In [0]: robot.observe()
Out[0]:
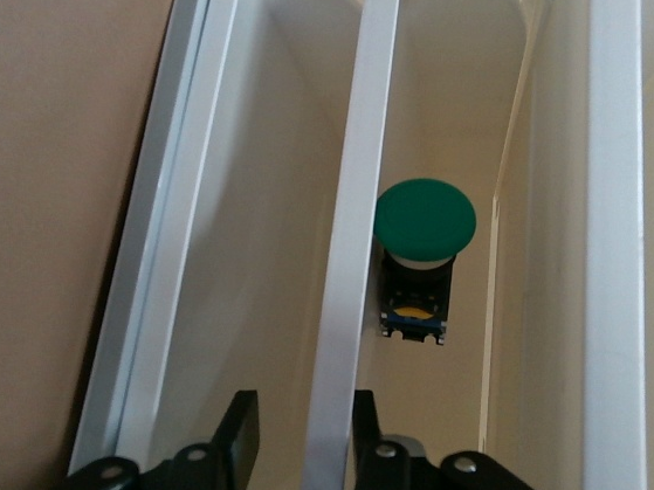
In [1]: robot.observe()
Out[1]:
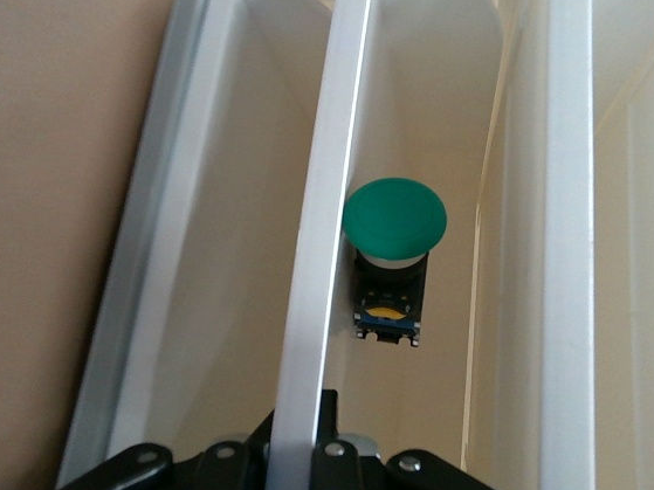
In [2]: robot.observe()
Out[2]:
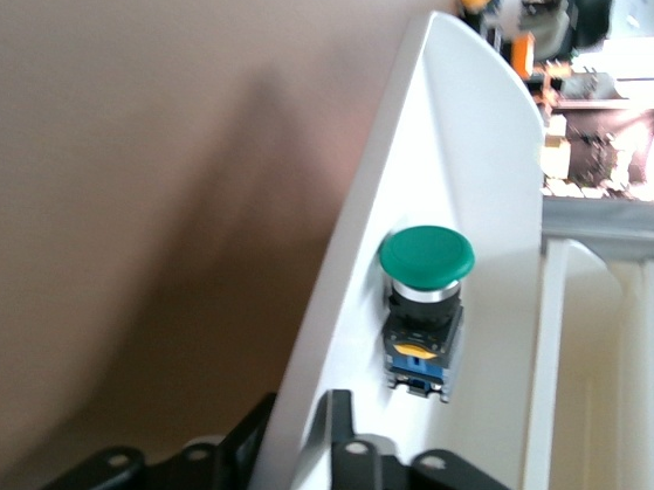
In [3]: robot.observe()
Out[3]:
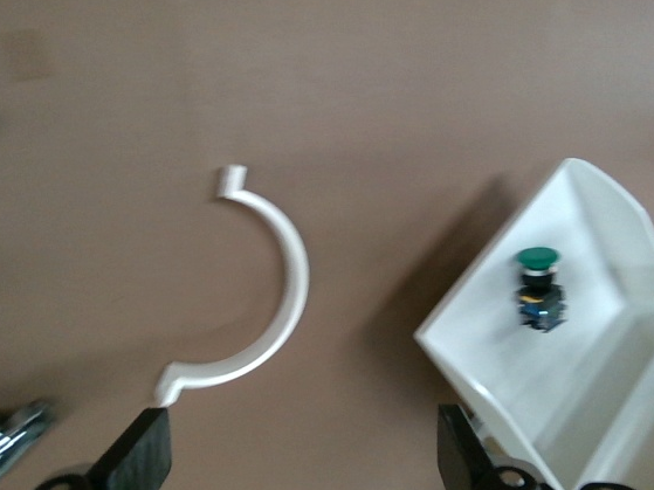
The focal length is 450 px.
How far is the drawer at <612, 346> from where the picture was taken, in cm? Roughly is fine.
53 cm.
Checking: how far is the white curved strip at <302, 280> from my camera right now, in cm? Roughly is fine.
40 cm.
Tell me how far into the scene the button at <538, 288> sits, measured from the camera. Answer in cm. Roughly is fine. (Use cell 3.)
45 cm.
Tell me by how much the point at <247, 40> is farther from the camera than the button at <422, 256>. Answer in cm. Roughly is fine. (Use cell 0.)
3 cm.
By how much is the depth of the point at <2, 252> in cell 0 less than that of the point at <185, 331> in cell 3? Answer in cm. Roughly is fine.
25 cm.
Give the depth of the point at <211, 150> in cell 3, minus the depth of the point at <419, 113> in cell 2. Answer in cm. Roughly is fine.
11 cm.
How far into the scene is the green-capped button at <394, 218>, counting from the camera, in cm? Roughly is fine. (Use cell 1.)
16 cm.
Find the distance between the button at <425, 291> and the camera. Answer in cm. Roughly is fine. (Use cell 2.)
20 cm.
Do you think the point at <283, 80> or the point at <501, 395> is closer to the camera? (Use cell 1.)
The point at <501, 395>.
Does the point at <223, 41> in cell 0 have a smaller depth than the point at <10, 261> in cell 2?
No.
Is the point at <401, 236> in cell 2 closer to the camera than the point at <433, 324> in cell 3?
Yes.
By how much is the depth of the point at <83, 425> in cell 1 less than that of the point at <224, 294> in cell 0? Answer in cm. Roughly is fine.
4 cm.
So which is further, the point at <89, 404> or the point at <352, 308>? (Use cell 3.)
The point at <352, 308>.
